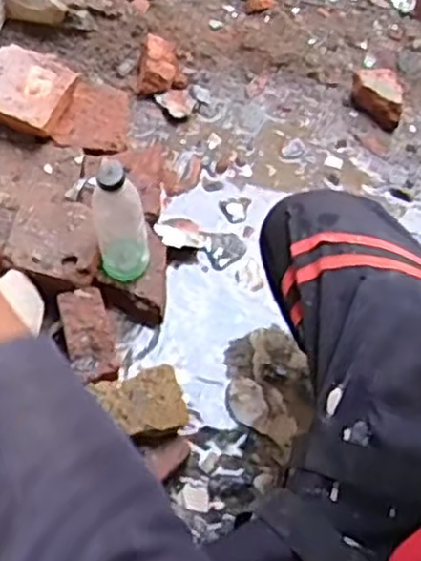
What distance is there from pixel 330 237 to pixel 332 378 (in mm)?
133

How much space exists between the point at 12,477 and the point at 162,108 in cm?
80.2

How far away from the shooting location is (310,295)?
2.265 feet

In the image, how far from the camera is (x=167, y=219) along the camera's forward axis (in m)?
0.952

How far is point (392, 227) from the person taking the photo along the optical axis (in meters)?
0.738

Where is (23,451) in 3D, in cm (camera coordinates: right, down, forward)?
(-7.8, 6.9, 31.3)

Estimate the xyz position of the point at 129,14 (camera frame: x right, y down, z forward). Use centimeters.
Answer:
(-12.7, -41.7, 106.3)

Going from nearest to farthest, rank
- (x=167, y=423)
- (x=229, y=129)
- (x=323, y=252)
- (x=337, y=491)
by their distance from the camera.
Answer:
1. (x=337, y=491)
2. (x=323, y=252)
3. (x=167, y=423)
4. (x=229, y=129)

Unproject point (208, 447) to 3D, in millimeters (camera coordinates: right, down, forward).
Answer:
(-3, 179, 836)

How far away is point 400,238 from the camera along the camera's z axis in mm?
720

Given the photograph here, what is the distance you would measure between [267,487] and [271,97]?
0.556 metres

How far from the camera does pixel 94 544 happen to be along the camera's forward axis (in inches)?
11.93

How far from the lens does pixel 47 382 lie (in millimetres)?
330

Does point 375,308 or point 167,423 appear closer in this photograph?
point 375,308

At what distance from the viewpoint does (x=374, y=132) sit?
3.446 feet

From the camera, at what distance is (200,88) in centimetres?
106.2

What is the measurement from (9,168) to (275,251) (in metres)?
0.400

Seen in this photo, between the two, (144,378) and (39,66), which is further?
(39,66)

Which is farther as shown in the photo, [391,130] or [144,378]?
[391,130]

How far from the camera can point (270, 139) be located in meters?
1.038

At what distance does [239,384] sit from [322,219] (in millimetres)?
253

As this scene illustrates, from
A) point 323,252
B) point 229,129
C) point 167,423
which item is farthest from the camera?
point 229,129

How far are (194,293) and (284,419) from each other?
7.35 inches
